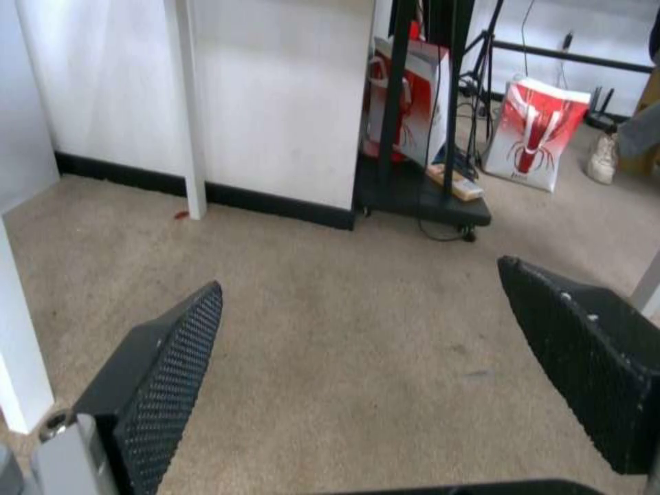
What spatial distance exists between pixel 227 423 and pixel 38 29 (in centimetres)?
93.5

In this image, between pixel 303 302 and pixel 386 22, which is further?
pixel 386 22

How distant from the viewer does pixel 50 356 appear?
569 mm

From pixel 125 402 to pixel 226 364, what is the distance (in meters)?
0.560

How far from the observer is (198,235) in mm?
868

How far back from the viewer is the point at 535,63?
2.541 m

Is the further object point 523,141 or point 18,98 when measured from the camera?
point 523,141

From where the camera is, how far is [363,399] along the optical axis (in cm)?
58.4

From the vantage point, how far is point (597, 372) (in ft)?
0.262

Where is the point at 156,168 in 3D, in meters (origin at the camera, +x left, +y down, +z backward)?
(0.520, -0.191, -0.973)

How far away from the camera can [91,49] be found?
855 millimetres

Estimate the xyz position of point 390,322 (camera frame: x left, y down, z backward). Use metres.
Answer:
(-0.127, 0.111, -0.730)

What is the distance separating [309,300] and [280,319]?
8.0cm

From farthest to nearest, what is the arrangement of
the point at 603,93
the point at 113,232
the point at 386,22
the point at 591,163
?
the point at 603,93 > the point at 591,163 > the point at 386,22 > the point at 113,232

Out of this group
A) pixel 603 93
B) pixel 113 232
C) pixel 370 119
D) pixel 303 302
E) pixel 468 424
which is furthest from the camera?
pixel 603 93

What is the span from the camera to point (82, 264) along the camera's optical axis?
2.431ft

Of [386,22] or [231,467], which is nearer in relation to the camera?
[231,467]

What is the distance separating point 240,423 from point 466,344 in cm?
47.3

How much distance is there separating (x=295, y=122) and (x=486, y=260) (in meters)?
0.610

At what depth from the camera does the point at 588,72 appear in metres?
2.519

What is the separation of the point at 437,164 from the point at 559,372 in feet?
3.719

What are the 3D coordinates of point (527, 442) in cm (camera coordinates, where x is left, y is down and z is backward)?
(-32.8, 23.7, -56.2)

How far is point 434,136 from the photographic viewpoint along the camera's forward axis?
1021 mm
